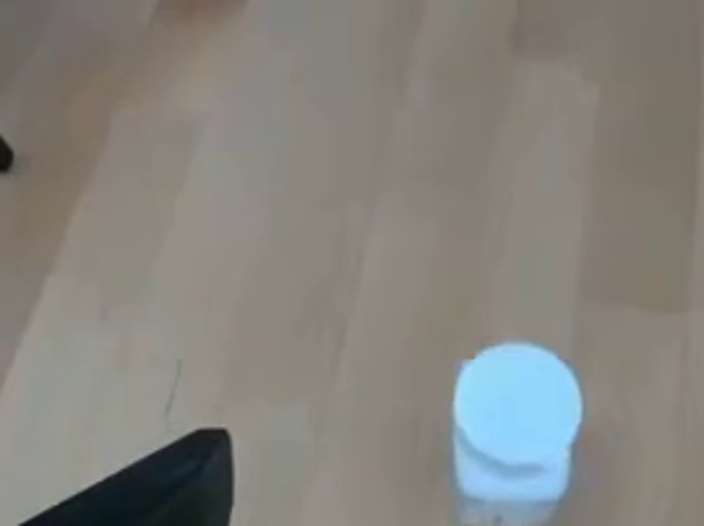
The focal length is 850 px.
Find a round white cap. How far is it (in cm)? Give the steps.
Pixel: (514, 389)
Edge pixels: (454, 403), (580, 403)
Span in pixels = 580 - 454 = 126 px
Actual span ≈ 3.8 cm
Depth = focal length × actual span / span in pixels = 850 × 3.8 / 126 = 25.6 cm
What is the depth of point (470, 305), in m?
0.365
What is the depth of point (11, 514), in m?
0.339
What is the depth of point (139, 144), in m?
0.411
